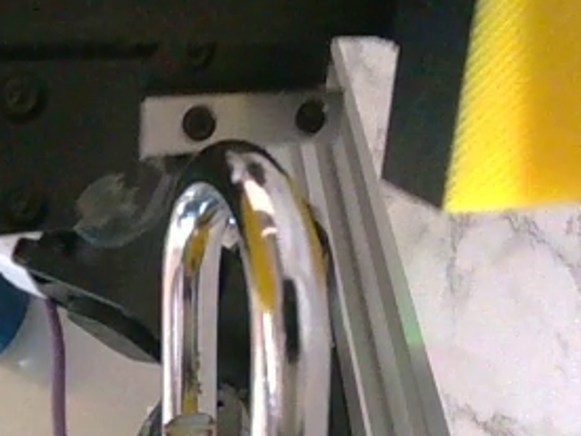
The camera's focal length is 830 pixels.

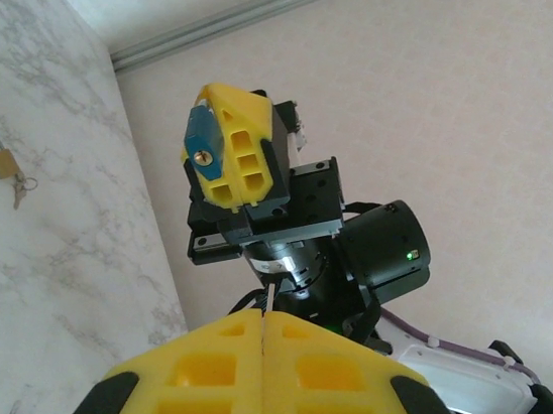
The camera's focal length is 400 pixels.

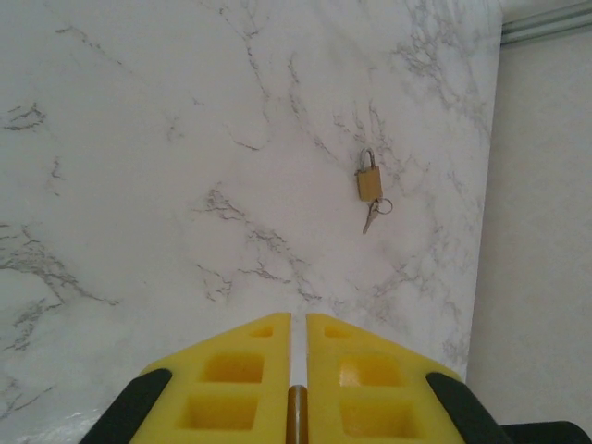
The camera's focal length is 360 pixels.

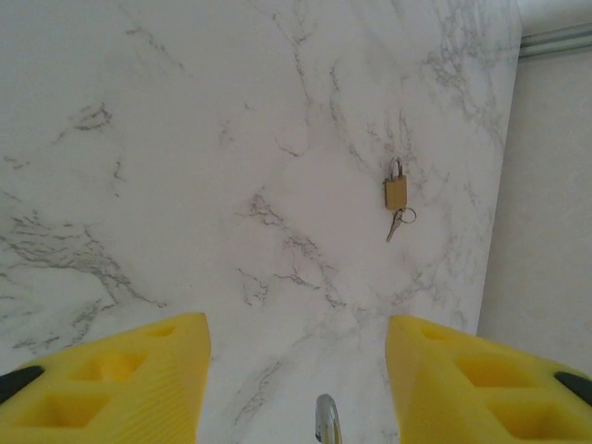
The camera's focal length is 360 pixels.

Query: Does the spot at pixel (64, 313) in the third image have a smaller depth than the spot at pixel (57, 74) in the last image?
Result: no
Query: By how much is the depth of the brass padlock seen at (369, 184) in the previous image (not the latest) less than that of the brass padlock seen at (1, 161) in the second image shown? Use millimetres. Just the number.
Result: 53
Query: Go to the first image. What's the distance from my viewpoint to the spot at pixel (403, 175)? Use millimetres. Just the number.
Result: 127
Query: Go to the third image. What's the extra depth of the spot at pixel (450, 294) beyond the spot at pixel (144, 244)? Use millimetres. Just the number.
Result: 344
